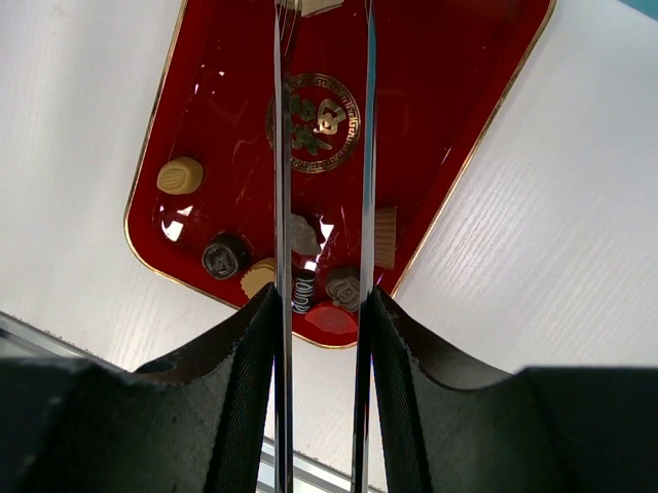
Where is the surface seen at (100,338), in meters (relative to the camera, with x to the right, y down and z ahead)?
(-0.172, 0.069, 0.298)

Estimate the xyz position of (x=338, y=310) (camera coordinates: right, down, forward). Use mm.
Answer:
(5, 41, 254)

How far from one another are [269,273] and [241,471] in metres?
0.165

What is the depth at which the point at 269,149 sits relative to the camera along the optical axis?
23.8cm

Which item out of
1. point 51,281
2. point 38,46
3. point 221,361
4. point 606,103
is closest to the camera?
point 221,361

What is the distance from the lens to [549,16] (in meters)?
0.186

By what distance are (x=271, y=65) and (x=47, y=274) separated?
218 mm

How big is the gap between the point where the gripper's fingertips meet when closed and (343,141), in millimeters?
114

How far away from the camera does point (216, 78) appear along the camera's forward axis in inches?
9.00

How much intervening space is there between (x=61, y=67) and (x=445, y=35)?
0.731 feet

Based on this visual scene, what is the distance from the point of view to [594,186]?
0.227 m

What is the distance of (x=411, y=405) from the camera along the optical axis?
6.9 cm

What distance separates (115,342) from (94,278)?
0.052 meters

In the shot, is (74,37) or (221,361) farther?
(74,37)

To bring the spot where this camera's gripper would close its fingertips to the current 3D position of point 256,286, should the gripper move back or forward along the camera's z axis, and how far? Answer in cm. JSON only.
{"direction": "forward", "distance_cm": 9.7}

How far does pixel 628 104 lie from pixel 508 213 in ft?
0.267

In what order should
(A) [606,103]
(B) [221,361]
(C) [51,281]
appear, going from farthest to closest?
1. (C) [51,281]
2. (A) [606,103]
3. (B) [221,361]

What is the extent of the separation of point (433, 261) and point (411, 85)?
4.10 inches

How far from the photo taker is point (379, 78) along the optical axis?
220mm

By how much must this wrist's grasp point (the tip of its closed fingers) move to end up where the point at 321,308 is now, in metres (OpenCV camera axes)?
(-0.003, 0.022, 0.105)

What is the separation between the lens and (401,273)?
0.235 metres

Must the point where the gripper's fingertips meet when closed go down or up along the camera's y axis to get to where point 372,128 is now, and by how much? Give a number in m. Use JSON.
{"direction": "up", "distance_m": 0.084}

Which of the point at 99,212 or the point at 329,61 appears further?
the point at 99,212

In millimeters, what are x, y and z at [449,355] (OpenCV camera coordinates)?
(25, 23, 84)

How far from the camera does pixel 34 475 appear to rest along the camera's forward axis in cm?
3.0

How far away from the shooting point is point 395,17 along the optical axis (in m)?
0.209
